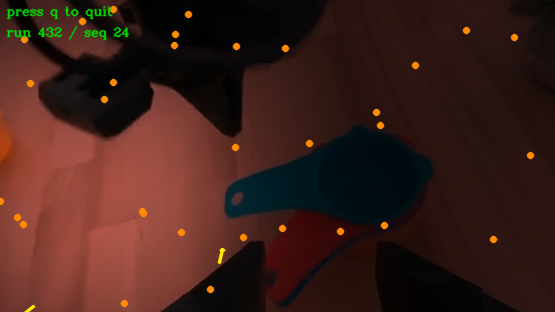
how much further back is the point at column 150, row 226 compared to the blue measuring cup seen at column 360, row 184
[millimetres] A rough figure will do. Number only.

47

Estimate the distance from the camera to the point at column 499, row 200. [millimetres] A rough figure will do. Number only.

317

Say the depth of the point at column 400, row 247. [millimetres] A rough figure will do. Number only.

97

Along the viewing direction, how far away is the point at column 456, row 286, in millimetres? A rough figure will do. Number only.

75

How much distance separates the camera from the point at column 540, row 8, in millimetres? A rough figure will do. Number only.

326

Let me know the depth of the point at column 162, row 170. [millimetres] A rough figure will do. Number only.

384

